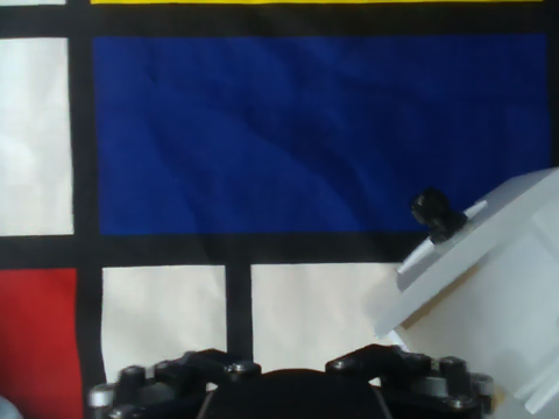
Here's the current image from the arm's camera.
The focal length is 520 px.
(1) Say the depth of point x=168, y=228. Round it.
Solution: 17 inches
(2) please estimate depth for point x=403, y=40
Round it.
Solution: 17 inches
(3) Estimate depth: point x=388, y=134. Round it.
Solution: 17 inches
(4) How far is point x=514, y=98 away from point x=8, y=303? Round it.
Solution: 17 inches
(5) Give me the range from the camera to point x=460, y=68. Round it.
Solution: 17 inches
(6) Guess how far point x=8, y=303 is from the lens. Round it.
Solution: 17 inches
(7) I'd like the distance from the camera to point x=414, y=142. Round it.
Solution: 17 inches
